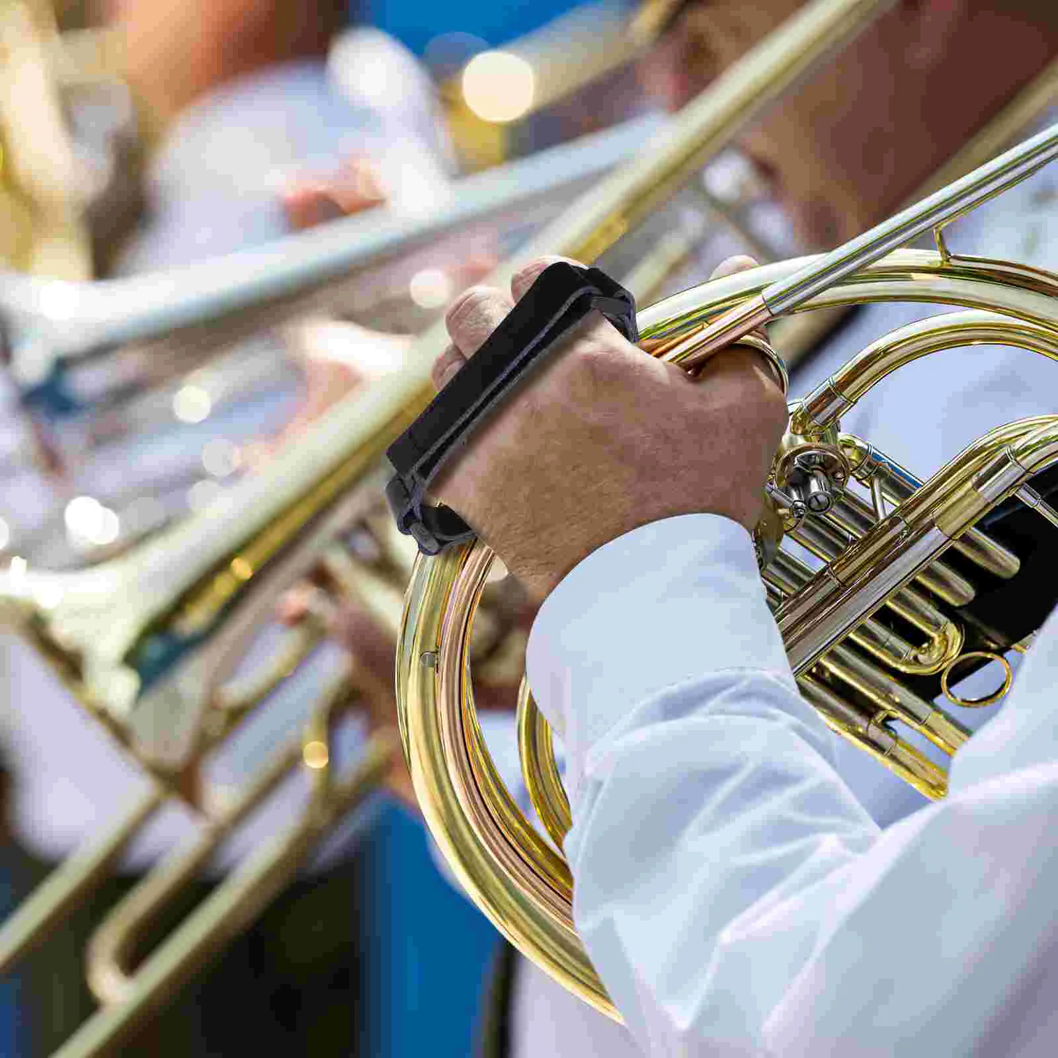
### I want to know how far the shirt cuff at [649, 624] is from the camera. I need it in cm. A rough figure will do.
65 centimetres.

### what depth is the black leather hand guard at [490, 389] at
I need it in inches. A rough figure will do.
27 inches.

